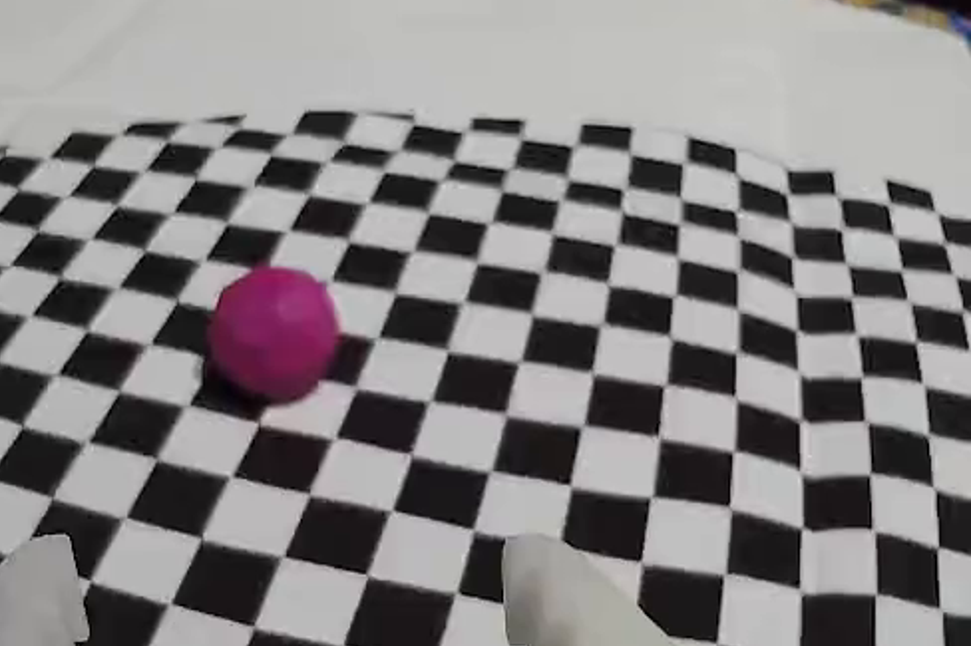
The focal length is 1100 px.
Hey, how wide's the pink ball?
3.1 centimetres
How far is the pink ball from where the picture was taken?
26.6 centimetres
